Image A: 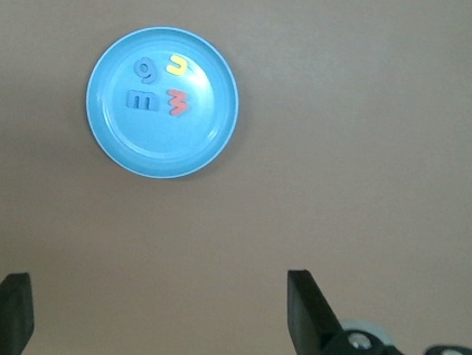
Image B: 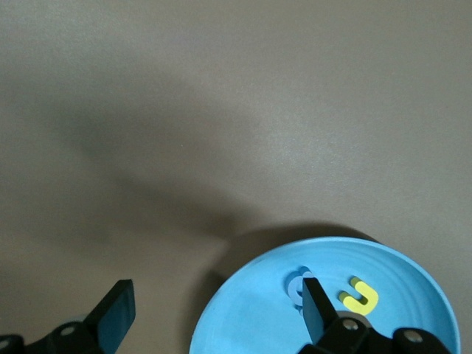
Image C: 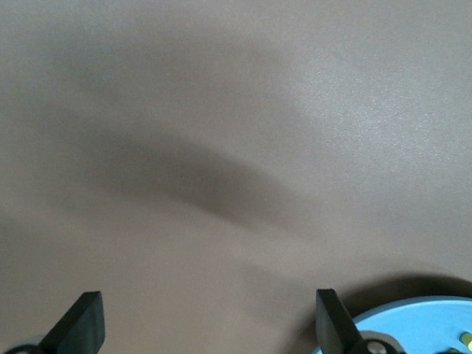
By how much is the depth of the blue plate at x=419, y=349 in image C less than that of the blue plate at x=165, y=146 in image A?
345 mm
